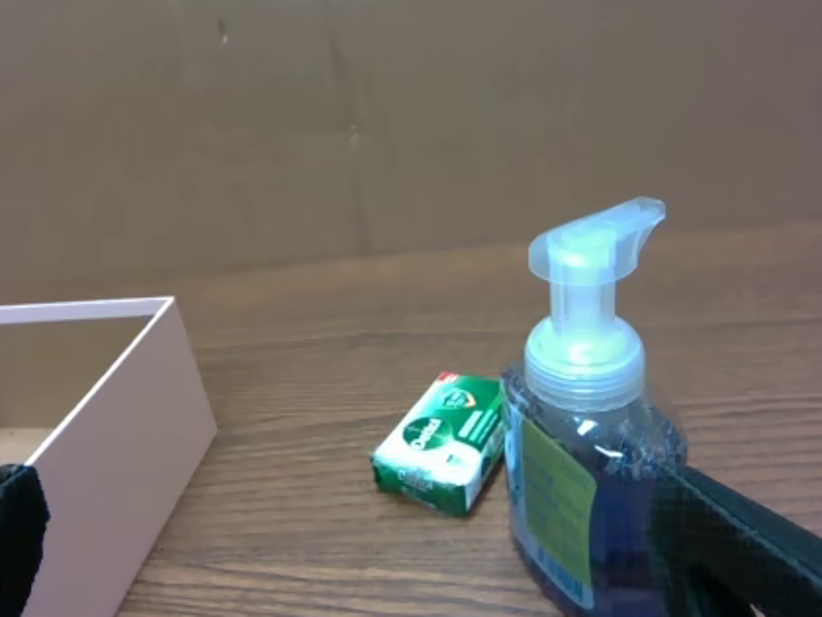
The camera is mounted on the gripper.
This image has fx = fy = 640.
The sideways direction that takes the gripper toward the white cap at pixel (584, 345) is right.
Along the image's vertical axis, the white cap at pixel (584, 345) is displaced from the bottle in this direction: up.
Pushing the bottle to the green packet moves it, in depth from the camera, farther
Relative to the green packet, the white cap at pixel (584, 345) in camera depth is closer.
If the robot picked up the green packet, it would carry it to the bottle by moving it to the right in the frame.
